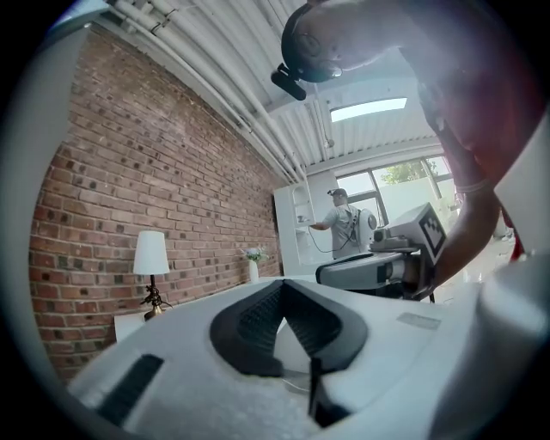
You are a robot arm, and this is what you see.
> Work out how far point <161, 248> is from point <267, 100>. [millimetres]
Just about 2023 mm.
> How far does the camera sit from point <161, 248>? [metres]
Roughly 0.435 m from the viewpoint.
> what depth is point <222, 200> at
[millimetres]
1076 mm from the camera.
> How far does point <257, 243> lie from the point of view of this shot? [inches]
Roughly 56.0 in from the viewpoint.
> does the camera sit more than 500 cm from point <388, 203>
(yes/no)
No.
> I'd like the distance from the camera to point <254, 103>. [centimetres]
Looks like 111.8 cm.
